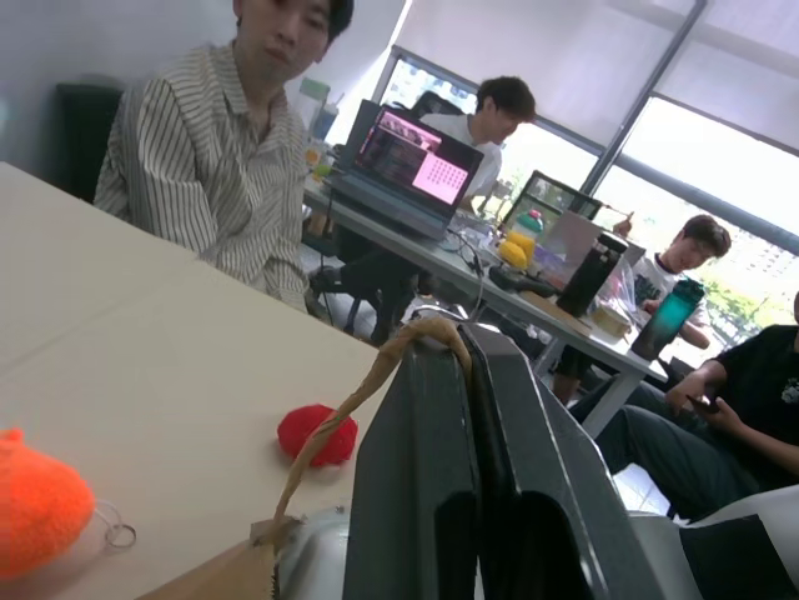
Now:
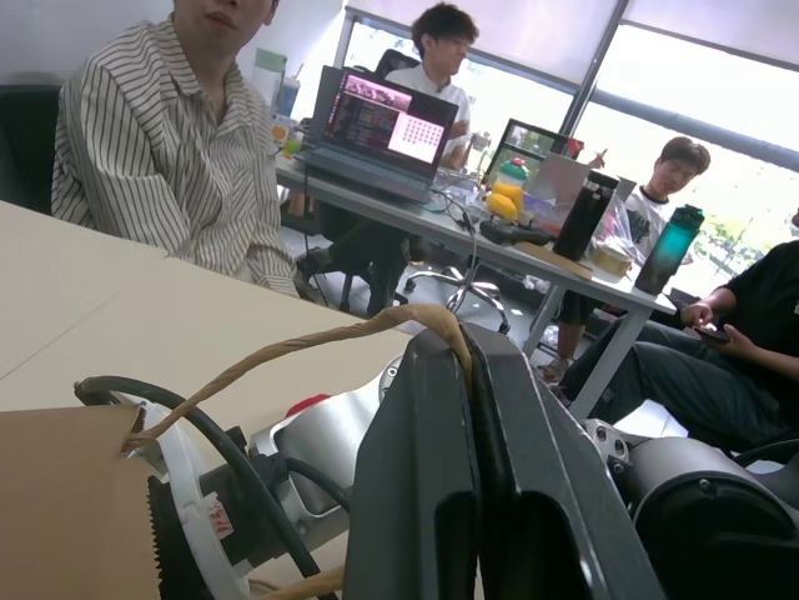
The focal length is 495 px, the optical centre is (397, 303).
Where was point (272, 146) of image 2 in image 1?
[304, 168]
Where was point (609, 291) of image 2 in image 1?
[605, 351]
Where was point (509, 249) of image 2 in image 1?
[514, 296]
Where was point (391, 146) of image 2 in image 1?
[415, 183]
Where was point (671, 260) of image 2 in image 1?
[668, 329]
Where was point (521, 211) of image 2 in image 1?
[531, 262]
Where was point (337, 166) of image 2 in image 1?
[362, 195]
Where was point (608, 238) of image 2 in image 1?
[612, 299]
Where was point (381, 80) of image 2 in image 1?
[415, 120]
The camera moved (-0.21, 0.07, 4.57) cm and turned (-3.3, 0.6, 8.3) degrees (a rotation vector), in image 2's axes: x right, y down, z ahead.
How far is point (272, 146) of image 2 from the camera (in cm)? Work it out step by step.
In image 1: (304, 168)
Lens distortion: small
With the camera's turn undone = (304, 168) rotated by (3.3, -0.6, -8.3) degrees = (276, 152)
Disparity in y = 152 - 146 = 6 px, too small to triangulate
Depth by eye: about 104.8 cm
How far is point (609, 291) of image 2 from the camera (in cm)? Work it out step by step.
In image 1: (605, 351)
Lens distortion: small
With the camera's turn undone = (605, 351) rotated by (3.3, -0.6, -8.3) degrees = (601, 292)
Disparity in x = 601 - 609 = -8 px, too small to triangulate
Depth by eye: about 117.3 cm
